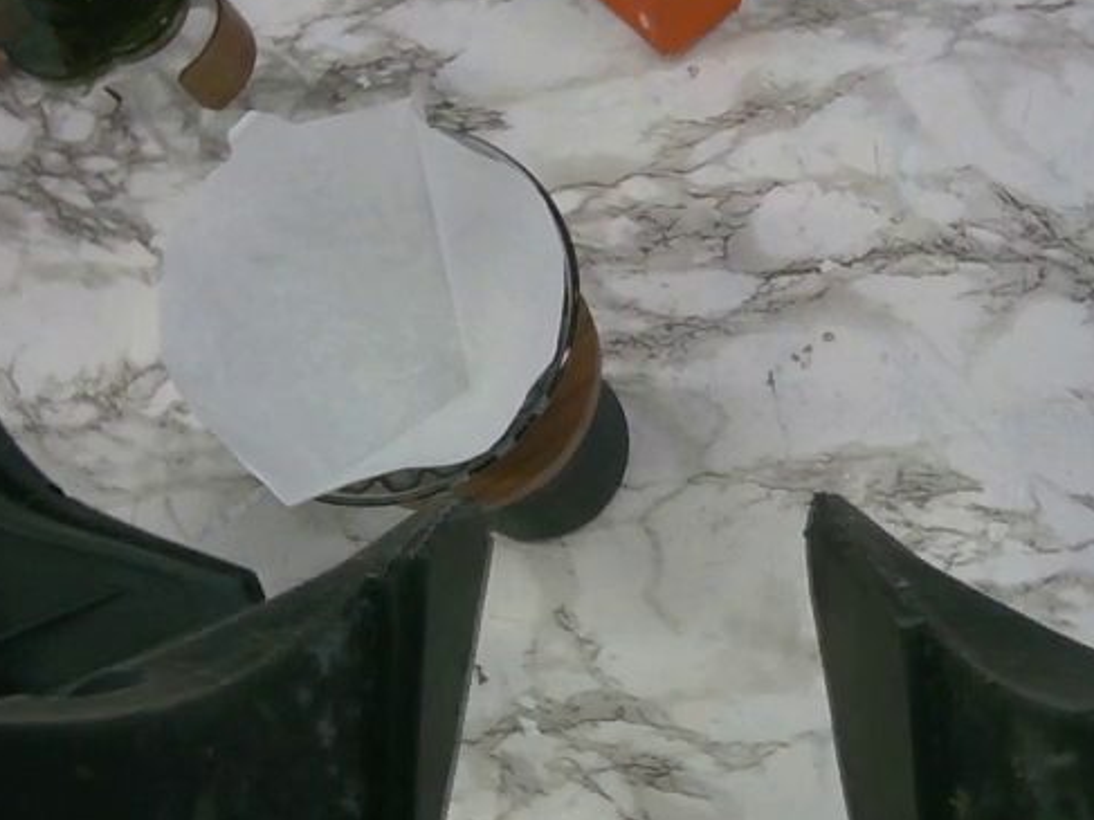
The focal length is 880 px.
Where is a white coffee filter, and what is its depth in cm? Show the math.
Pixel: (333, 308)
Edge pixels: (161, 318), (564, 282)
Size in the image = sqrt((564 - 161)^2 + (318 - 282)^2) = 405 px
Physical size ≈ 10.8 cm
Distance from the camera = focal length * physical size / size in the image = 880 * 10.8 / 405 = 23.5 cm
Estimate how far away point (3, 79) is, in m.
0.516
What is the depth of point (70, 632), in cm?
25.7
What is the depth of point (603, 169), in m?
0.467
